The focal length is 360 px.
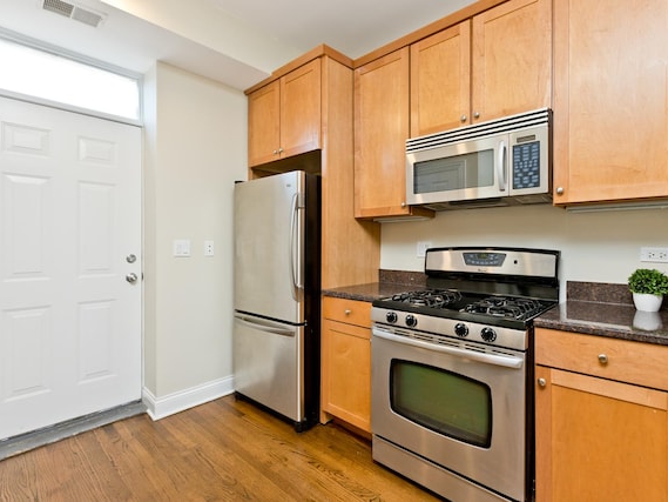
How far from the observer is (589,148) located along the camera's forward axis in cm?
161

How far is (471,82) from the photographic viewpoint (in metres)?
1.97

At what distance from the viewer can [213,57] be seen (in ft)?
7.94

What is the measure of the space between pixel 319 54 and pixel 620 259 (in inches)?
83.3

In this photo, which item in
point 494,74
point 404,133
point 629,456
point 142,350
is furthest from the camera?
point 142,350

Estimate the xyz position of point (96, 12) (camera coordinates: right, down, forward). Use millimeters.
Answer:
(-1288, -1294, 1944)

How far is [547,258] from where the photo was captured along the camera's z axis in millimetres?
1932

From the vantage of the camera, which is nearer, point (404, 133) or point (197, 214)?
point (404, 133)

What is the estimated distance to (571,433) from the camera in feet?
4.51

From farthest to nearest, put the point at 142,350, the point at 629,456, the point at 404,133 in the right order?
the point at 142,350
the point at 404,133
the point at 629,456

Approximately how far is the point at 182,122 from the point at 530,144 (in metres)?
2.26

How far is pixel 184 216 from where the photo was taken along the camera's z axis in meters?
2.62

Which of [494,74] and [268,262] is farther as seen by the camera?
[268,262]

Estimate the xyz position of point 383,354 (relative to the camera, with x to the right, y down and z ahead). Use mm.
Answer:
(266, 558, 1926)

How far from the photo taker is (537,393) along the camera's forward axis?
4.77ft

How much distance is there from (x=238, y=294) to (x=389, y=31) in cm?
226

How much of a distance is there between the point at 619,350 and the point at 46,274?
3.01 meters

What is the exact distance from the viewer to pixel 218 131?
2.80 meters

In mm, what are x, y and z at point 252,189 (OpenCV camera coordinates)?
(-584, -440, 2575)

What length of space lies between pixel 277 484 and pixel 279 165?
228 centimetres

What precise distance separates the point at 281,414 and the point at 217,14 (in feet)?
8.85

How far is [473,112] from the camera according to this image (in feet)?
6.42

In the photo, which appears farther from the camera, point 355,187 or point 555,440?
point 355,187
